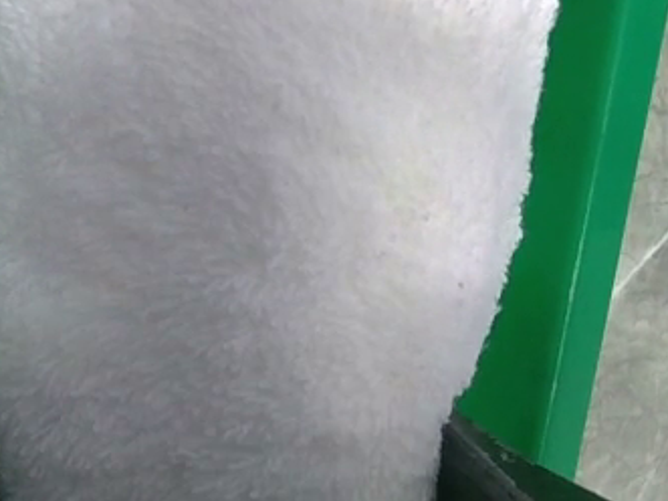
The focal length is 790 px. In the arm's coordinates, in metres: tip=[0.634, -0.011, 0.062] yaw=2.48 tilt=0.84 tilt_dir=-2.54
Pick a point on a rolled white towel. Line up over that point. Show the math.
Rolled white towel: pixel (237, 186)
Where the gripper would land: (222, 406)
Offset right in the picture ~ -0.013 m
Offset up in the picture ~ 0.038 m
Picture right, in the arm's axes = (cos(yaw), sin(yaw)) = (cos(2.48), sin(2.48)) = (-0.789, 0.614)
Picture up, in the arm's axes = (-sin(yaw), cos(yaw)) = (-0.614, -0.789)
Move = offset right * picture right + offset up * picture up = -0.013 * (-0.789, 0.614) + 0.038 * (-0.614, -0.789) = (-0.013, -0.038) m
Target = tip + move = (0.634, -0.011) + (-0.013, -0.038) = (0.621, -0.049) m
Distance to move = sqrt((-0.013)**2 + (-0.038)**2) = 0.040 m
Lined up already (within 0.02 m)? 0.040 >= 0.02, so no
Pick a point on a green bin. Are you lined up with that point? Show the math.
Green bin: pixel (616, 126)
Where the gripper would land: (222, 406)
Offset right in the picture ~ 0.067 m
Offset up in the picture ~ 0.052 m
Picture right, in the arm's axes = (cos(yaw), sin(yaw)) = (cos(2.48), sin(2.48)) = (-0.789, 0.614)
Picture up, in the arm's axes = (-sin(yaw), cos(yaw)) = (-0.614, -0.789)
Move = offset right * picture right + offset up * picture up = 0.067 * (-0.789, 0.614) + 0.052 * (-0.614, -0.789) = (-0.085, 0.000) m
Target = tip + move = (0.634, -0.011) + (-0.085, 0.000) = (0.549, -0.011) m
Distance to move = sqrt((-0.085)**2 + 0.000**2) = 0.085 m
Lined up (within 0.02 m)? 0.085 >= 0.02, so no
